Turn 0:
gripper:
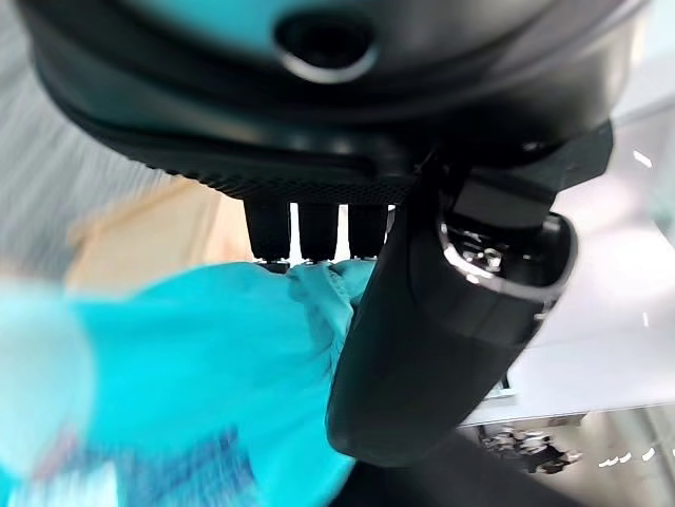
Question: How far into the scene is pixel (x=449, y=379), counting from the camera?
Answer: About 68 mm.

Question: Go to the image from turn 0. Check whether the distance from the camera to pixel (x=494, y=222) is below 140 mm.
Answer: Yep.

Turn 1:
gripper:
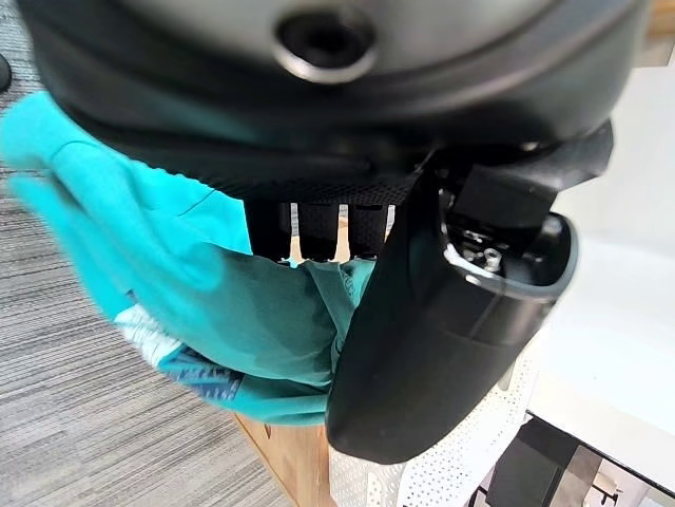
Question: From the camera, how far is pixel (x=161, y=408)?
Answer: About 706 mm.

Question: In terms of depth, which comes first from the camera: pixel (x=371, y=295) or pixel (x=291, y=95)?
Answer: Pixel (x=291, y=95).

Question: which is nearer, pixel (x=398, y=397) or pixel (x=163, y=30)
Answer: Pixel (x=163, y=30).

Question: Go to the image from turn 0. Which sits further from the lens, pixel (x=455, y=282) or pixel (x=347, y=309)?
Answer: Pixel (x=347, y=309).

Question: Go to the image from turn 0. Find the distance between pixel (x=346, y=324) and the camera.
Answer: About 127 mm.

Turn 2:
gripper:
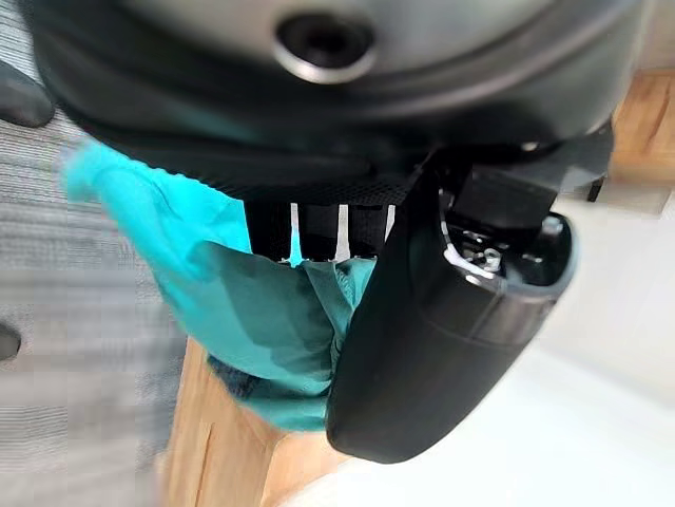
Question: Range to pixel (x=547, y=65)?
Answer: About 43 mm.

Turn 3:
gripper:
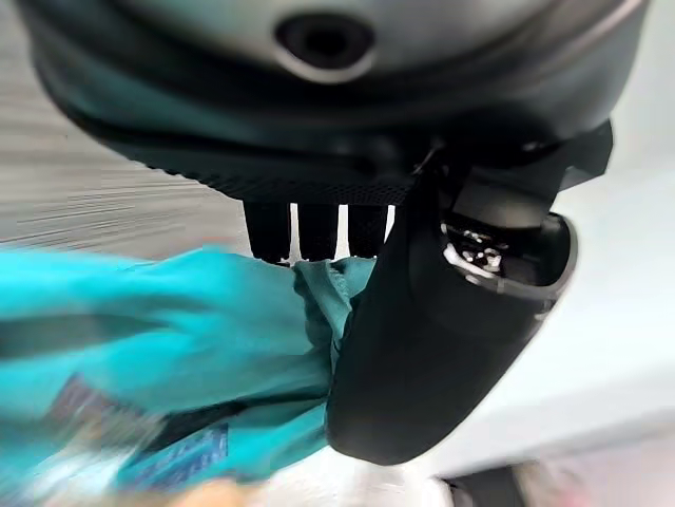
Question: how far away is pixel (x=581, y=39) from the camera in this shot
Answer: About 41 mm.

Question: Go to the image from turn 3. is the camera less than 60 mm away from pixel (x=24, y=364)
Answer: Nope.

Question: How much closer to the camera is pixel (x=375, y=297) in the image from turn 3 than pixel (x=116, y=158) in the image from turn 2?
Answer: 75 mm.

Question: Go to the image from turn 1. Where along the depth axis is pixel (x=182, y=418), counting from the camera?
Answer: About 745 mm.

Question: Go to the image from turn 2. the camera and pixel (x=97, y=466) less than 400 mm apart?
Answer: Nope.

